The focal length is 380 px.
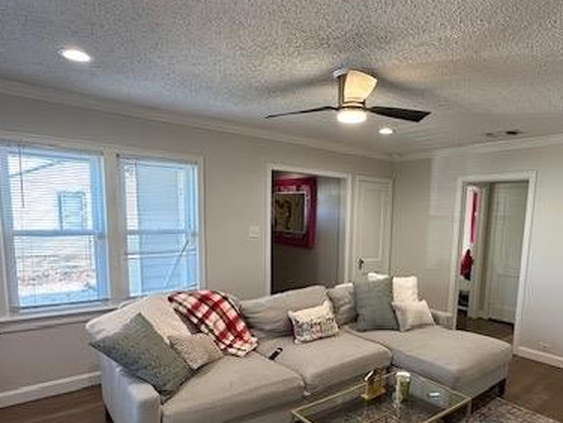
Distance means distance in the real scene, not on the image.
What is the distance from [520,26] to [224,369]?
2.45m

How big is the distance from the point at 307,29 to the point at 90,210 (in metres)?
2.43

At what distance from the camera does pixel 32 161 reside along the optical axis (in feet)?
10.6

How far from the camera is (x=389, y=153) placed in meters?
5.29

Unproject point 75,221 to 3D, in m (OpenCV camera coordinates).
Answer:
(-1.64, 0.12, 3.36)

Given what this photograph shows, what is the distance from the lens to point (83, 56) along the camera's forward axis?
2495 millimetres

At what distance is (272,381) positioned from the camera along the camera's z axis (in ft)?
7.45

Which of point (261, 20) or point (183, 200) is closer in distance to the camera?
point (261, 20)

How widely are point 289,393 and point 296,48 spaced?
201cm

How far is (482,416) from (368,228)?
118 inches

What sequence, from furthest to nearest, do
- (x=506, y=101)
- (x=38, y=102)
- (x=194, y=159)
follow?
(x=194, y=159), (x=38, y=102), (x=506, y=101)

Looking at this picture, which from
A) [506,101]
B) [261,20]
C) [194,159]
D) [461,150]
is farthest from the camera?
[461,150]

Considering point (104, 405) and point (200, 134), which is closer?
point (104, 405)

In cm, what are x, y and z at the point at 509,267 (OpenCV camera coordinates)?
(329, 81, 496)

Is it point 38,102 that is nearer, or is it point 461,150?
point 38,102

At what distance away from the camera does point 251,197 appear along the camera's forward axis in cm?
418

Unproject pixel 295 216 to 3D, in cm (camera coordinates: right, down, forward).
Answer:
(26, 13, 600)

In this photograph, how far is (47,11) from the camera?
1974 mm

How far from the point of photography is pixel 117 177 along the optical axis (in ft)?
11.5

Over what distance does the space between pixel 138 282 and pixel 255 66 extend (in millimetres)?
2242

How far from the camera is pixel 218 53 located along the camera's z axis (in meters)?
2.27

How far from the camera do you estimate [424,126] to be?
363cm

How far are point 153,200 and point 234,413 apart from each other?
2201 millimetres
